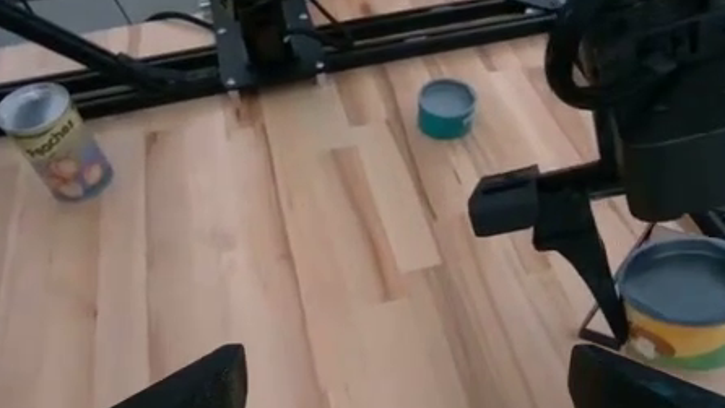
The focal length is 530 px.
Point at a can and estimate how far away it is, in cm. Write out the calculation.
Position in the image: (36, 114)
Edges: (30, 161), (81, 121)
Size in pixels = sqrt((81 - 30)^2 + (161 - 121)^2) = 65 px
Physical size: about 6.2 cm
Depth = focal length * physical size / size in pixels = 530 * 6.2 / 65 = 50.6 cm
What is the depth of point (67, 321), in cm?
48.0
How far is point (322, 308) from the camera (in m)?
0.48
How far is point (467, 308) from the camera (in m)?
0.47
